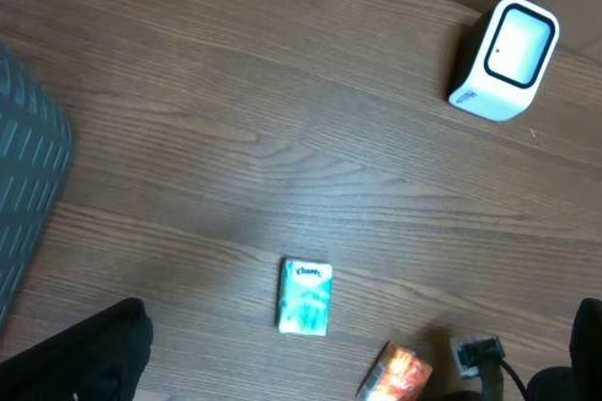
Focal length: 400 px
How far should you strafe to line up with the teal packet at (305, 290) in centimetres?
left by 4.0 cm
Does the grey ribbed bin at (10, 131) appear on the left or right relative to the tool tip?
left
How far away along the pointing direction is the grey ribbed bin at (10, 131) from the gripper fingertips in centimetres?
16.4 cm
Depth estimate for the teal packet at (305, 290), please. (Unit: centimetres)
41.8 cm
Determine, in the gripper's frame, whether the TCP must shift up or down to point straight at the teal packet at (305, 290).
down
